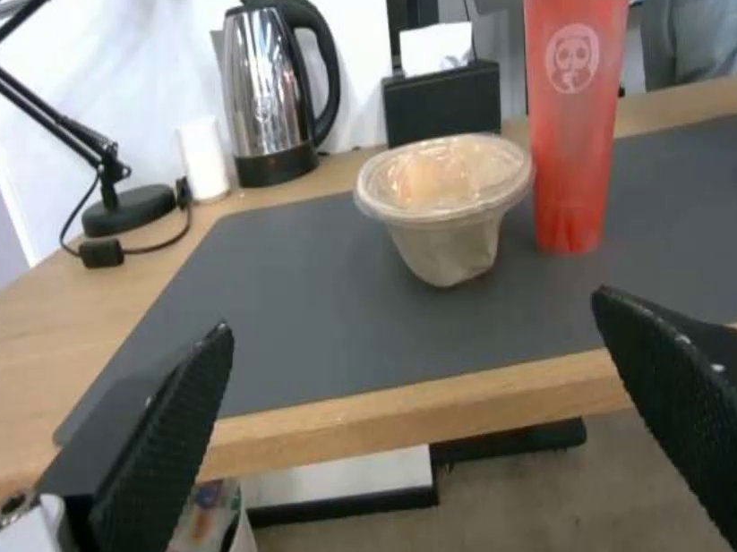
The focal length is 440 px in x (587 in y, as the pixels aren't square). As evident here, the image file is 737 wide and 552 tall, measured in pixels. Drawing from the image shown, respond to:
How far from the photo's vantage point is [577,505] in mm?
1151

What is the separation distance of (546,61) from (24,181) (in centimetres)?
106.4

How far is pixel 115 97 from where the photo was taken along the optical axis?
88.9 cm

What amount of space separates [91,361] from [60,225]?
2.456 feet

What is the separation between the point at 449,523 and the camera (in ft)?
3.795

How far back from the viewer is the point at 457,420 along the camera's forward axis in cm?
26.2

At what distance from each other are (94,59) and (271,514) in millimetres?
944

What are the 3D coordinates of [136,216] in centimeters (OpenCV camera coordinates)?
(-37.4, -7.2, 71.1)

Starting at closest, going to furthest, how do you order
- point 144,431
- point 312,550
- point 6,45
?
point 144,431, point 6,45, point 312,550

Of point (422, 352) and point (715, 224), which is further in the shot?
point (715, 224)

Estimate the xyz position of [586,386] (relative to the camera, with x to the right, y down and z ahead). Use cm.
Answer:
(12.8, 4.9, 25.6)

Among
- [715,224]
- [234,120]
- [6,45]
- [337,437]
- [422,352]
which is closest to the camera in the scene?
[337,437]

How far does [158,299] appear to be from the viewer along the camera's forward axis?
458 mm

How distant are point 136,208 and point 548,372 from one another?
67.4 cm

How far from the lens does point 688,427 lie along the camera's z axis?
3.43 inches

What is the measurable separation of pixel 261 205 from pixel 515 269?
1.433ft

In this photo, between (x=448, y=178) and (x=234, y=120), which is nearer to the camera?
(x=448, y=178)

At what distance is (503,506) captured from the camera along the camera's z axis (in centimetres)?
117.8

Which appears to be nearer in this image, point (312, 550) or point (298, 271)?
point (298, 271)

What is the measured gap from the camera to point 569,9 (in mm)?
313

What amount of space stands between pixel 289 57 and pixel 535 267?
54.4 centimetres

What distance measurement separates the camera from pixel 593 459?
4.116 feet

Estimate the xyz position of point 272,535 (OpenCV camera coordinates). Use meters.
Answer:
(-0.262, 0.534, 1.200)
